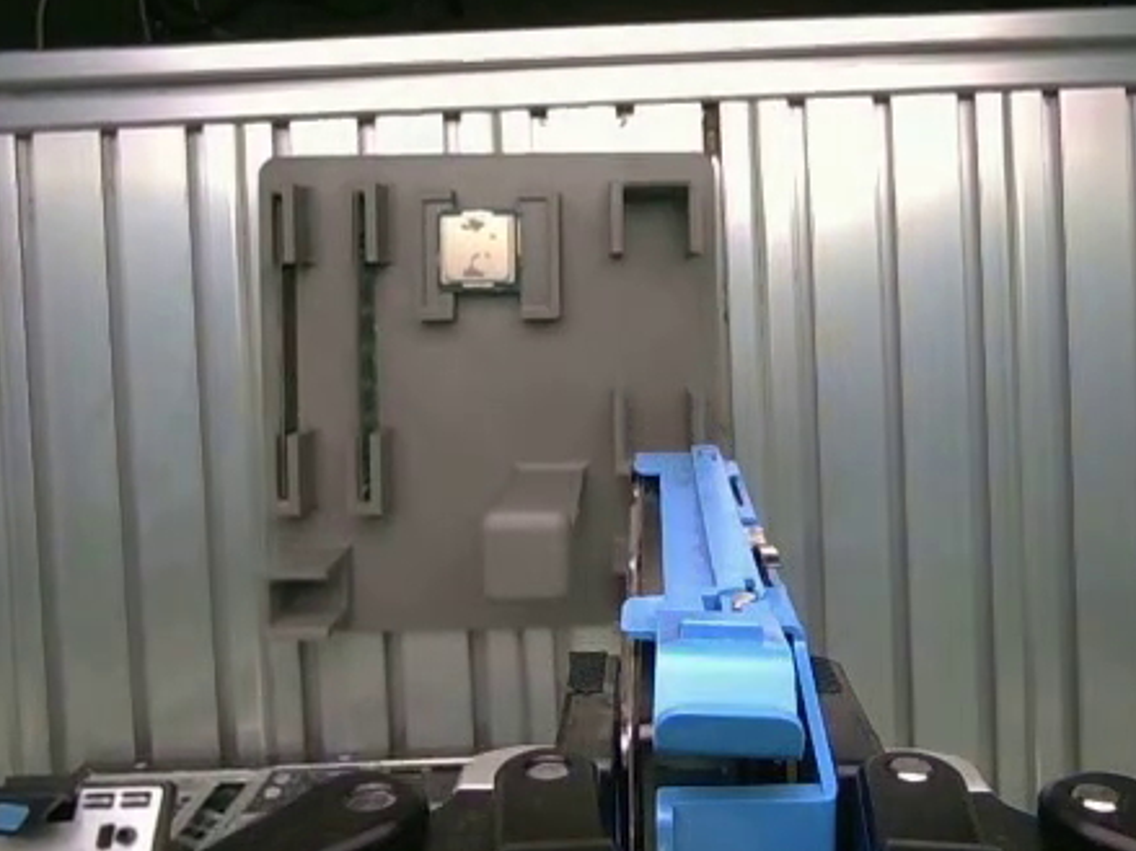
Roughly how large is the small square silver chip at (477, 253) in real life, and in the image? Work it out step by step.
Physical size ≈ 3.4 cm
Edges: (477, 210), (477, 288)
Apparent size = 288 - 210 = 78 px
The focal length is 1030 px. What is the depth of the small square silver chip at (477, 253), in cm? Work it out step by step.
Distance from the camera = focal length * physical size / apparent size = 1030 * 3.4 / 78 = 44.9 cm
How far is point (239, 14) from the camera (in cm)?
129.4
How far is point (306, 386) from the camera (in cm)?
46.2
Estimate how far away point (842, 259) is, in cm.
47.8
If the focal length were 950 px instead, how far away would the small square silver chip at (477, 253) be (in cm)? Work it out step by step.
Distance from the camera = focal length * physical size / apparent size = 950 * 3.4 / 78 = 41.4 cm
